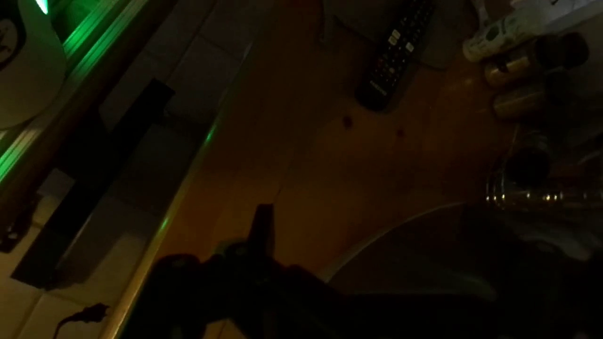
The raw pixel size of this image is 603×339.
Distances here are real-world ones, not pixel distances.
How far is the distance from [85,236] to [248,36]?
0.864 m

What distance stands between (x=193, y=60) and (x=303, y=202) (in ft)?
3.315

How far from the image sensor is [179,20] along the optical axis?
119.7cm

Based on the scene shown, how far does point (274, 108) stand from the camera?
0.357 m

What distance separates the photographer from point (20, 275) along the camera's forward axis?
0.880 meters

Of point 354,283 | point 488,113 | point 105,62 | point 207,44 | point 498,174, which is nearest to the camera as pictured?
point 354,283

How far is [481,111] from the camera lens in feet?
1.613

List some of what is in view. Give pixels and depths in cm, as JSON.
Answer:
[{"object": "toaster", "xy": [406, 263], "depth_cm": 32.1}]

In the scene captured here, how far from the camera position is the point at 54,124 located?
38.1cm

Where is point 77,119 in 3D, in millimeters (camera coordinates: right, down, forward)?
(-271, -63, 416)

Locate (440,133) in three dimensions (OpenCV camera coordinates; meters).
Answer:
(0.179, -0.051, 0.453)

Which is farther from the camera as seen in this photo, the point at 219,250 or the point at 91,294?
the point at 91,294

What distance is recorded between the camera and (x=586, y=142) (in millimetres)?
483

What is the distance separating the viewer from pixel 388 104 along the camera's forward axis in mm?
422

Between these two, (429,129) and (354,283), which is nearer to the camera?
(354,283)

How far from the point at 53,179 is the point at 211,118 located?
0.488 m

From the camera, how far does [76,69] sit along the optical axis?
394mm

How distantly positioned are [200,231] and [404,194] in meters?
0.238
